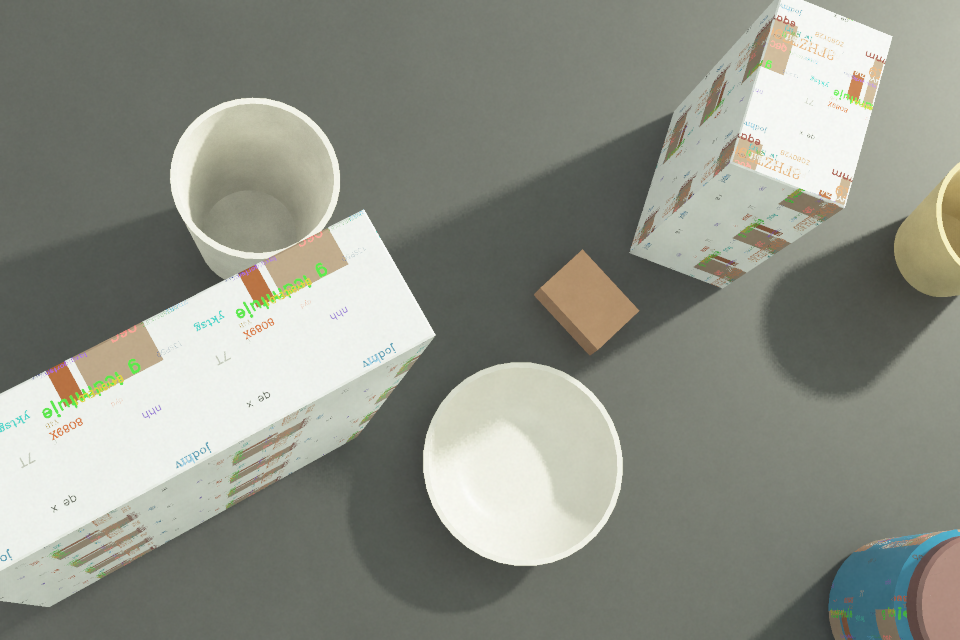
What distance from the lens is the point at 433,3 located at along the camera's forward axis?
865mm

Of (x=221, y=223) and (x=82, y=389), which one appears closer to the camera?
(x=82, y=389)

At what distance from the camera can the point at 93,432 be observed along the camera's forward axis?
1.622ft

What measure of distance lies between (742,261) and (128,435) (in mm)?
415

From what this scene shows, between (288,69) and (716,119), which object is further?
(288,69)

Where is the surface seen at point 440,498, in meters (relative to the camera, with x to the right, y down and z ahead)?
(-0.021, 0.096, 0.781)

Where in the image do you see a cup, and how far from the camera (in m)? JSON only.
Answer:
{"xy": [253, 181], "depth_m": 0.806}

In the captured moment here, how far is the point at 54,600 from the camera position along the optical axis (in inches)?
28.83

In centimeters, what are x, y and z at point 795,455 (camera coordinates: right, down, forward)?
(18.4, 7.9, 84.8)

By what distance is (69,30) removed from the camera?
0.821 m

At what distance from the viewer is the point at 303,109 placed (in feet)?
2.745

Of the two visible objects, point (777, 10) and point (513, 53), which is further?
point (513, 53)

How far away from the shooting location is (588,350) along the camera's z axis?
2.732ft

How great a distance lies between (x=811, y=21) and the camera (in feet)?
2.334

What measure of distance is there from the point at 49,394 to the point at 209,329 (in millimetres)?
58

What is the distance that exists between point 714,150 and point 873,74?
0.085 m

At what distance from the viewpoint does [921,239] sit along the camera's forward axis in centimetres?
83.7

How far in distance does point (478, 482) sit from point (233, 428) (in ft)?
1.047
